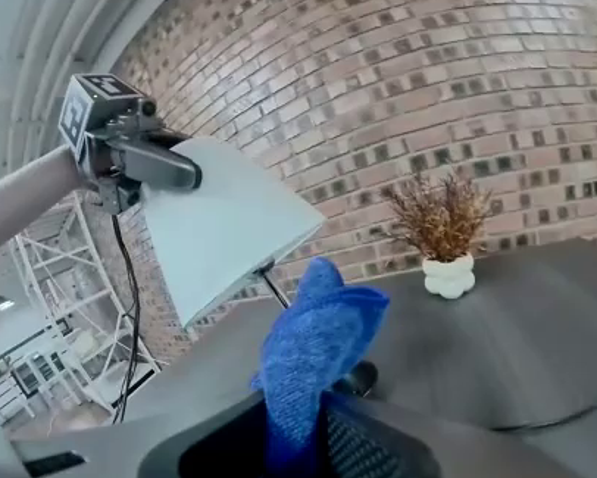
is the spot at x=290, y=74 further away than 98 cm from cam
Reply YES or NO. NO
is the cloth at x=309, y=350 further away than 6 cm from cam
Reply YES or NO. YES
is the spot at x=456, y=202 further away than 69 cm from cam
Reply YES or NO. NO
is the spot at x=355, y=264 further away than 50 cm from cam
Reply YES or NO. YES
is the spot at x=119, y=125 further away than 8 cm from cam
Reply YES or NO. YES
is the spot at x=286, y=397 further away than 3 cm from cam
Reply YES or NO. YES
